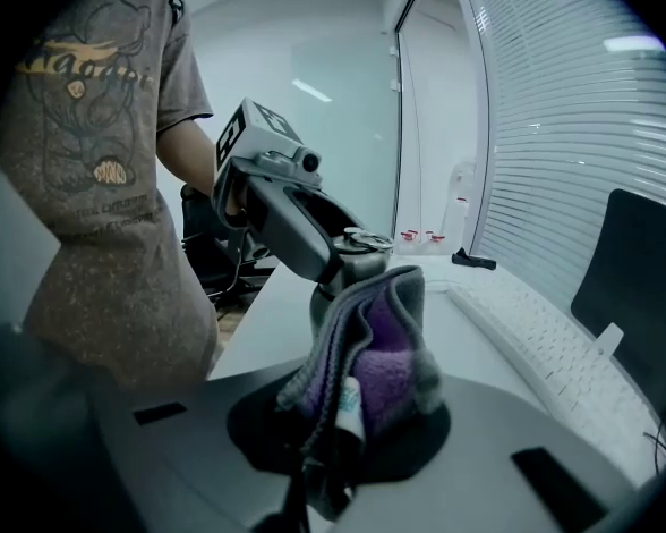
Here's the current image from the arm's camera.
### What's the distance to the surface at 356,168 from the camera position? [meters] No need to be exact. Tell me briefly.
The depth is 1.3 m.

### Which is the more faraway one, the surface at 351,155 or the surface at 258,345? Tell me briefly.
The surface at 351,155 is further.

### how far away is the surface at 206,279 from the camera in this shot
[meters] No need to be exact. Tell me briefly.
I'd estimate 1.0 m.

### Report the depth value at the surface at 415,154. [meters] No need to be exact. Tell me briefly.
Roughly 1.3 m from the viewpoint.

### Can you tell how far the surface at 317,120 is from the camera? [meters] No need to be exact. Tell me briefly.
It's 1.2 m away.

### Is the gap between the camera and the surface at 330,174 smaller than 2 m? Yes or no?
Yes

